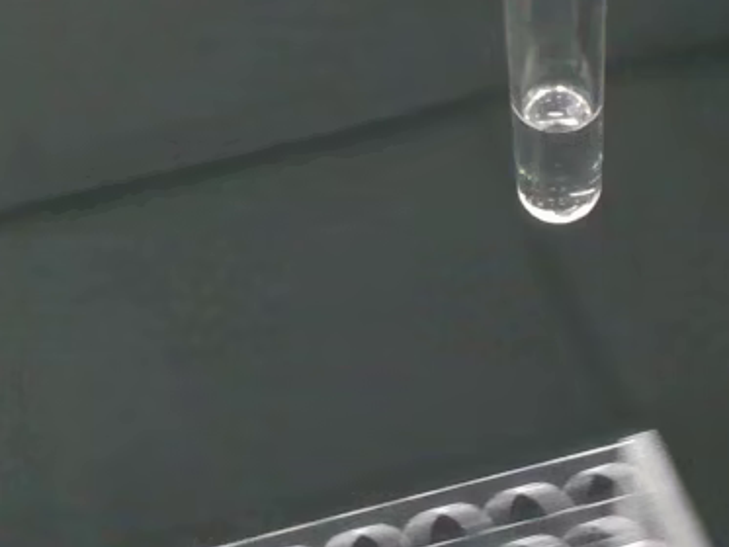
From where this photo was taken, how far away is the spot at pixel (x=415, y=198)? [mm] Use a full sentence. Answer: Seen from the camera, the spot at pixel (x=415, y=198) lies at a depth of 512 mm.
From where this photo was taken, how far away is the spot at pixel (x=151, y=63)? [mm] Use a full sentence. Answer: Seen from the camera, the spot at pixel (x=151, y=63) lies at a depth of 583 mm.
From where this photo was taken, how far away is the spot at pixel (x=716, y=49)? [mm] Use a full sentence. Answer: Seen from the camera, the spot at pixel (x=716, y=49) lies at a depth of 547 mm.
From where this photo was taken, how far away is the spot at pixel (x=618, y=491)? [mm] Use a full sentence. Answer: Seen from the camera, the spot at pixel (x=618, y=491) lies at a depth of 396 mm.
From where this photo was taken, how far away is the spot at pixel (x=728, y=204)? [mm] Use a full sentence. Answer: Seen from the camera, the spot at pixel (x=728, y=204) lies at a depth of 491 mm.
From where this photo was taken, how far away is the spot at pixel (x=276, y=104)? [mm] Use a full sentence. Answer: Seen from the camera, the spot at pixel (x=276, y=104) lies at a depth of 556 mm.
